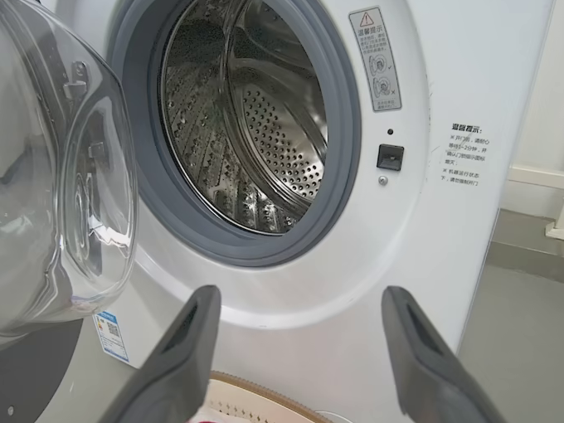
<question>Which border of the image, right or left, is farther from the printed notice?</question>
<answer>left</answer>
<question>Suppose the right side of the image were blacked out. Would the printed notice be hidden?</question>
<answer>yes</answer>
